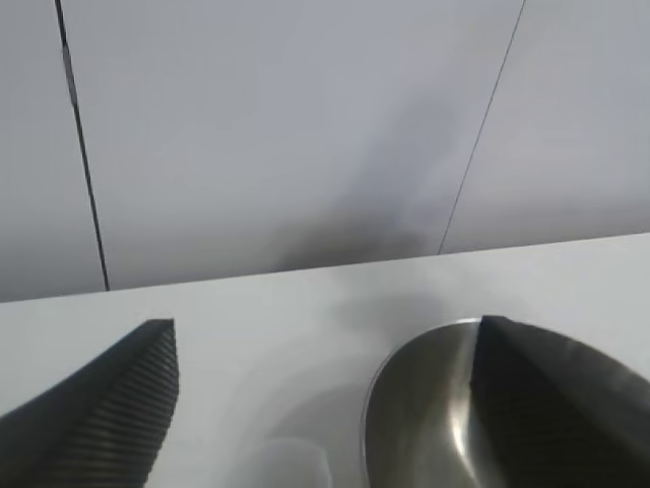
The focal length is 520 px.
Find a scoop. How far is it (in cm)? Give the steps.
Pixel: (289, 463)
Endpoints: (242, 462), (327, 462)
Size in pixels = 327 - 242 = 85 px
Real size ≈ 5.7 cm
Depth = focal length × real size / size in pixels = 520 × 5.7 / 85 = 34.9 cm
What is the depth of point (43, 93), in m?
0.408
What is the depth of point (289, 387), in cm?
40.3
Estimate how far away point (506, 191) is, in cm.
64.0
